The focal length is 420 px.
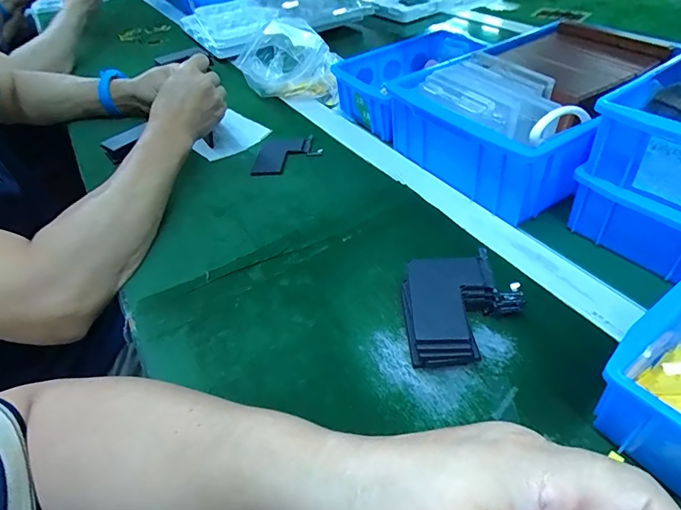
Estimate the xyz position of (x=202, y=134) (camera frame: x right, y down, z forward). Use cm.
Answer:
(-16.7, -14.6, 51.4)

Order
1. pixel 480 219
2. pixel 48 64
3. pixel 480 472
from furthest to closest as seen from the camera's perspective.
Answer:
pixel 48 64 > pixel 480 219 > pixel 480 472

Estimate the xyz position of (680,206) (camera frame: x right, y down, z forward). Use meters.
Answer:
(0.241, -0.035, 0.301)

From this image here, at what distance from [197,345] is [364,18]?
823 mm

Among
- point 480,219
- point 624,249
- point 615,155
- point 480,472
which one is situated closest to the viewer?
point 480,472

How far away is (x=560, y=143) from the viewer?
351 mm

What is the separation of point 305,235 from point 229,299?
0.319 feet

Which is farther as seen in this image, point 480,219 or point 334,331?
point 480,219

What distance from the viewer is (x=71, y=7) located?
1.001 metres

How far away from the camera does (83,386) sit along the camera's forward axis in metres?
0.256

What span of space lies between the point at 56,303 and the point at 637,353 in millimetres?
404

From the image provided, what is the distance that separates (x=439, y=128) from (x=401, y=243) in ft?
0.422

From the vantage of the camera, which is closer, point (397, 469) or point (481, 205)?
point (397, 469)

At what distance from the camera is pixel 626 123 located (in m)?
0.304

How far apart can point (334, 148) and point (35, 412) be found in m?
0.412

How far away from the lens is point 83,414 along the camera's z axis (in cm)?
23.3

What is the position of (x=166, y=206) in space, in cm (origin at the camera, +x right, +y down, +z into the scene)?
(-18.7, -5.3, 45.6)

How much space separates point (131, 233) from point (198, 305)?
0.316 feet

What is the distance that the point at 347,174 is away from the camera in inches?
19.47

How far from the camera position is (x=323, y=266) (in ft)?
1.257

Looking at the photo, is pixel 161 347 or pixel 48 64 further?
pixel 48 64

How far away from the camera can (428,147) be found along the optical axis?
1.498 ft

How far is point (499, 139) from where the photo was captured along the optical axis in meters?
0.365
